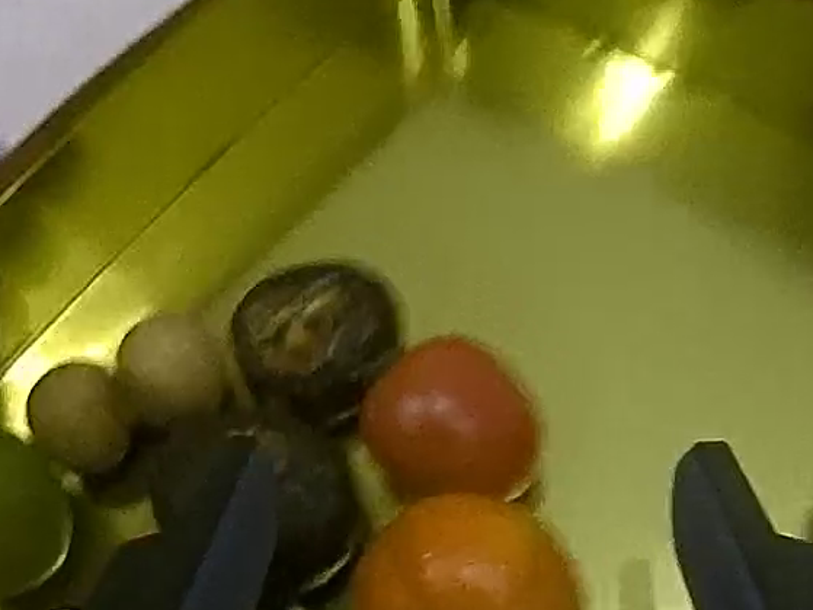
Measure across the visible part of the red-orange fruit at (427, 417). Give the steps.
Physical size ≈ 3.3 cm
Edges: (361, 417), (538, 417)
Size in pixels = 538 - 361 = 177 px
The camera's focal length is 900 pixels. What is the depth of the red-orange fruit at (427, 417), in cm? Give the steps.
Distance = focal length × physical size / size in pixels = 900 × 3.3 / 177 = 16.8 cm
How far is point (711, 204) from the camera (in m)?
0.214
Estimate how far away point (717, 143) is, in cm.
22.5
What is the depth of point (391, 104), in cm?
24.1
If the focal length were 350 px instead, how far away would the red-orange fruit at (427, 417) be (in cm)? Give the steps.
Distance = focal length × physical size / size in pixels = 350 × 3.3 / 177 = 6.5 cm
